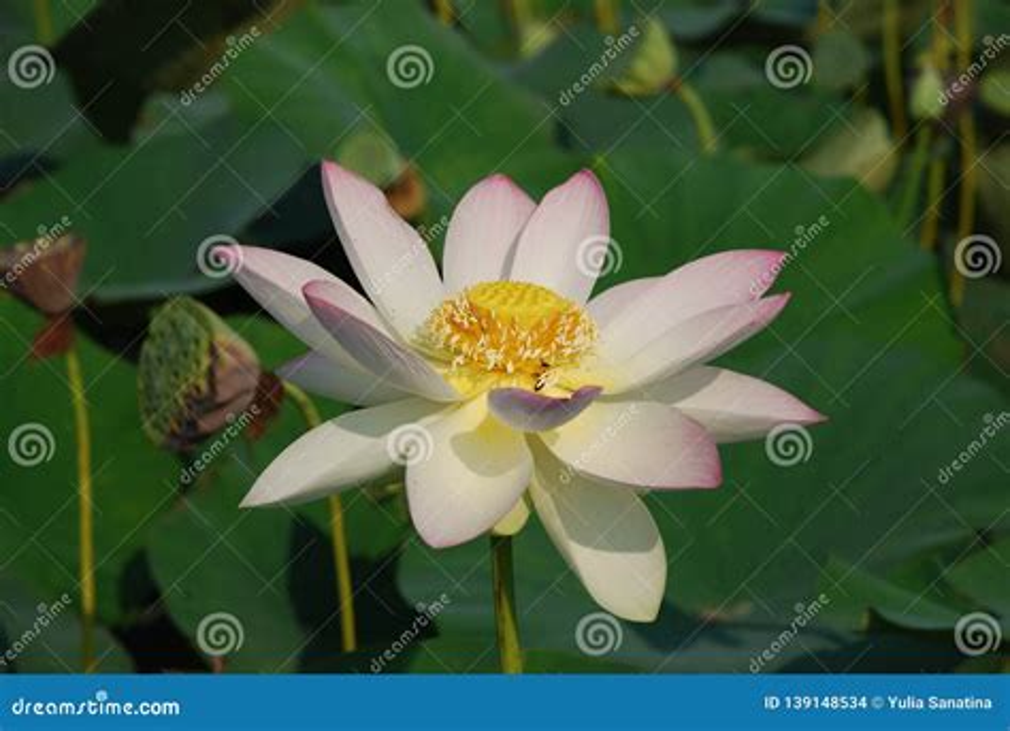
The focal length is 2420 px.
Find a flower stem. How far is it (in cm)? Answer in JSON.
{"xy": [84, 506], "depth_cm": 111.8}
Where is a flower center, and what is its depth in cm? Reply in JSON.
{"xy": [508, 335], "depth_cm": 87.3}
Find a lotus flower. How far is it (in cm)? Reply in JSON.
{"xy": [518, 376], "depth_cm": 88.2}
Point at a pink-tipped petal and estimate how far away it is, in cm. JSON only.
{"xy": [339, 455], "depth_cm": 82.6}
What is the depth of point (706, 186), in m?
1.218
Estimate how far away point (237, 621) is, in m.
1.071
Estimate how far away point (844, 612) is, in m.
1.030
